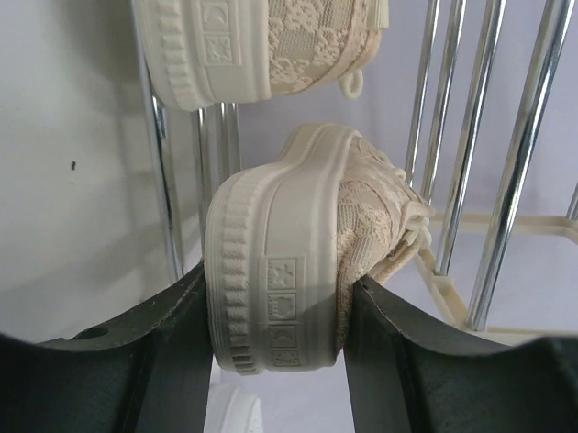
The camera depth at point [473, 143] is 0.215 m.
Seen from the camera, of point [119, 119] and point [182, 396] the further one is point [119, 119].
As the crow flies, point [112, 256] to point [372, 38] is 0.150 m.
Measured from the camera, the farther of point [278, 132] and point [372, 38] is point [278, 132].
